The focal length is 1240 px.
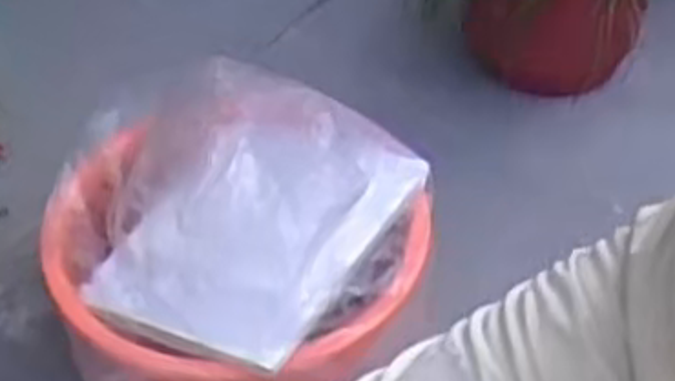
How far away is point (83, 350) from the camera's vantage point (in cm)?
166.7

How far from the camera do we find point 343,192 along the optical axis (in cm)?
166.5

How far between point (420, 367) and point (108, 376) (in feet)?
4.13

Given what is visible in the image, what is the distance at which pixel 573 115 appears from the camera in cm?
258.8

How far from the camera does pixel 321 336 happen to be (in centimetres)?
158.7

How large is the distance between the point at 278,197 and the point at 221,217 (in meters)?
0.09

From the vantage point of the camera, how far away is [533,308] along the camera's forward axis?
389mm

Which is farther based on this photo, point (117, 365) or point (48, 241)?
point (48, 241)

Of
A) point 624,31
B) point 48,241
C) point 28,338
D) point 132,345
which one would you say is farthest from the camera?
point 624,31

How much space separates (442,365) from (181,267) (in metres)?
1.30

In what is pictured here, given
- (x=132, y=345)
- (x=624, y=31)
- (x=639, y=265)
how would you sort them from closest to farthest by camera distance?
(x=639, y=265), (x=132, y=345), (x=624, y=31)

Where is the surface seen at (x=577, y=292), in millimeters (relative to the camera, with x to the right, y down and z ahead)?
(73, 31, 385)

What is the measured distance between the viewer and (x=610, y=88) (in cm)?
260.7

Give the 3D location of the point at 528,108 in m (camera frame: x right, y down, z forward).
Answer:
(0.393, -0.170, 2.608)

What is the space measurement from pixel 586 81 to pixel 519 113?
0.624ft

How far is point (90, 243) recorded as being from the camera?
5.854 ft

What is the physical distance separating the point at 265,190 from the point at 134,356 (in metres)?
0.27

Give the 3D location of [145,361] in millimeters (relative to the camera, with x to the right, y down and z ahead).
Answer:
(-245, 218, 1569)

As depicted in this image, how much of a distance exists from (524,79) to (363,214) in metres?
0.79

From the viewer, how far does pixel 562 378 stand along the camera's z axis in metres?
0.37

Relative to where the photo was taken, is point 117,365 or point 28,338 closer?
point 117,365

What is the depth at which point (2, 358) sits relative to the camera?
196.6 centimetres
